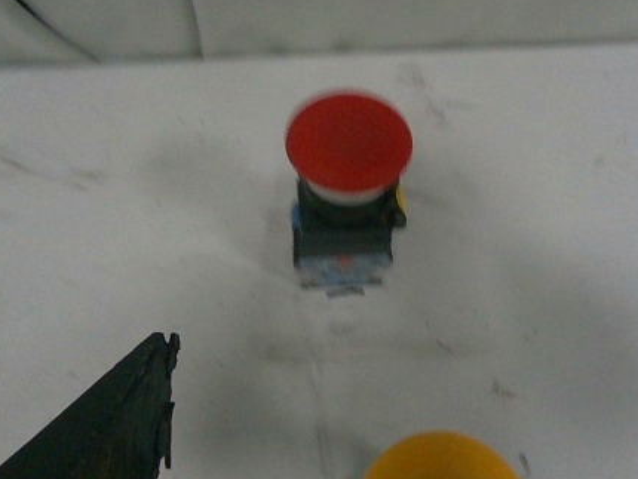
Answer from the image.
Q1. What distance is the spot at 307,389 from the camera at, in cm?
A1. About 21.1 cm.

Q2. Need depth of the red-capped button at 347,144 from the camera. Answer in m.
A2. About 0.173 m.

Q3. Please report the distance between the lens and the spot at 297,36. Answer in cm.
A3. About 27.8 cm.

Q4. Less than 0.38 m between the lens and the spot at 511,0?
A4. Yes.

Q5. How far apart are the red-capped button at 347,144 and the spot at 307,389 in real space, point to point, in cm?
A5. About 9.0 cm.

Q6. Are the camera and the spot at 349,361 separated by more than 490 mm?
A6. No.

